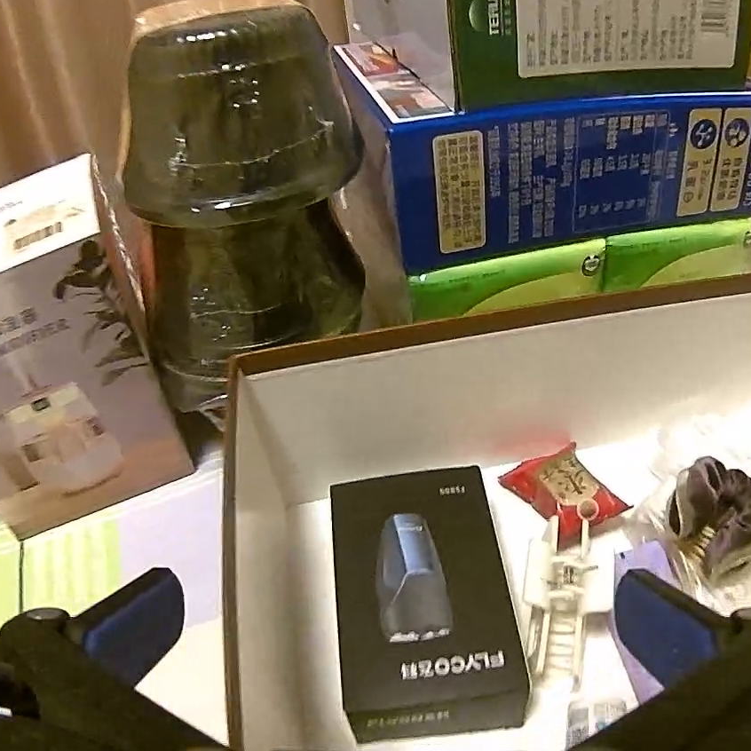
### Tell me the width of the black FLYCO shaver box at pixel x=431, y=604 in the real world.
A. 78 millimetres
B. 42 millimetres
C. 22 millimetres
A

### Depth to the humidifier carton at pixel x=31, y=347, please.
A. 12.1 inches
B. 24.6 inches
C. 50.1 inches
A

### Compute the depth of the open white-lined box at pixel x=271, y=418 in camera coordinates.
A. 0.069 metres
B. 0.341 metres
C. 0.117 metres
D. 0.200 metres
B

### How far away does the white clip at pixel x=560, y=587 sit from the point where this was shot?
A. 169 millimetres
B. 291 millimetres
B

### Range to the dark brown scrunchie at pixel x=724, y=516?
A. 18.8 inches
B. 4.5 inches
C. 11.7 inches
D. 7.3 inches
C

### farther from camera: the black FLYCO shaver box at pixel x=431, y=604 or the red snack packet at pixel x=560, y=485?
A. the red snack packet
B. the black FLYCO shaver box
A

